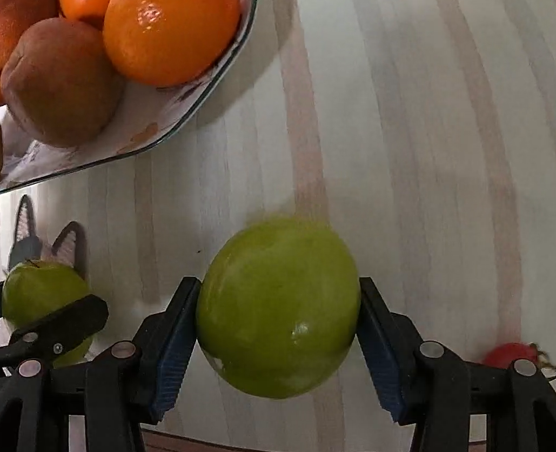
Prompt: In this image, which is closer: the plate seen at 188,110 or the point at 427,350?
Response: the point at 427,350

Prompt: Which one is closer up, the counter seen at 440,101 or the point at 14,237?
Response: the counter seen at 440,101

Prompt: Work out how far the point at 508,377 is from the counter seen at 440,101.
Response: about 4 inches

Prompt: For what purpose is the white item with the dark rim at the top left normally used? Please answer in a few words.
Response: Holding or serving food

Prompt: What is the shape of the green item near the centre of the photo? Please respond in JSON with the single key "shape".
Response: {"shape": "round"}

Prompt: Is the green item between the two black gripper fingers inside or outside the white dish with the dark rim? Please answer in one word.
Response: Outside

Prompt: Which is closest to the camera between the point at 88,222 and the point at 353,314?
Response: the point at 353,314

